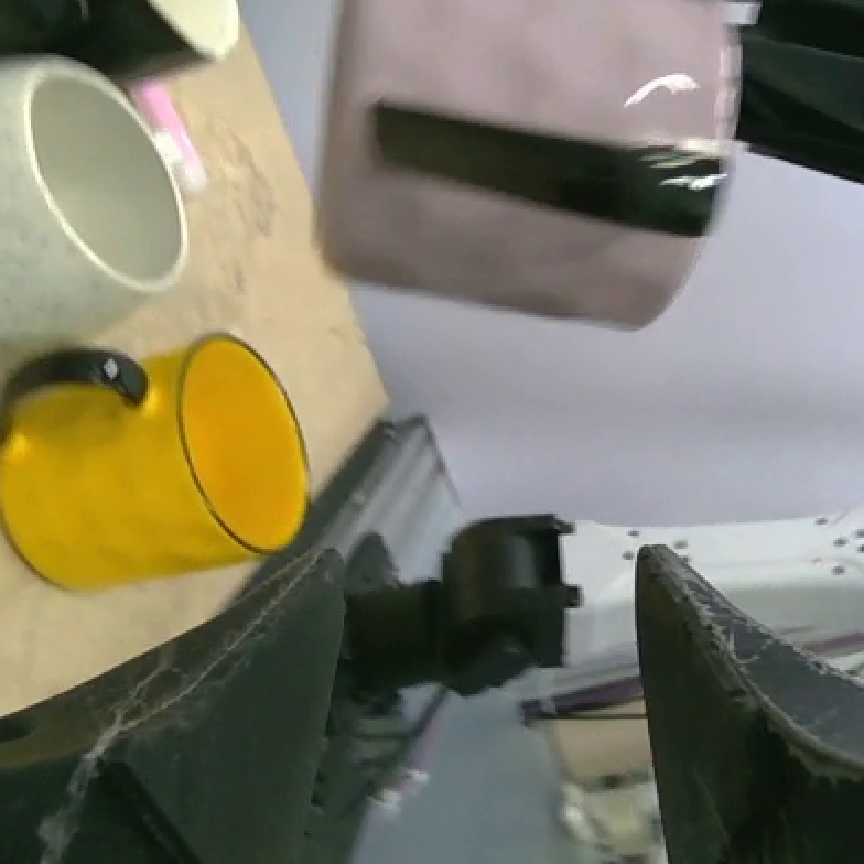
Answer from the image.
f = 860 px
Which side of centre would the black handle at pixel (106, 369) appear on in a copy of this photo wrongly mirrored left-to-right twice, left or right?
left
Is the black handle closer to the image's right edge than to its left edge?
no
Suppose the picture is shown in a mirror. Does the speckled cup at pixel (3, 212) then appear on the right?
yes
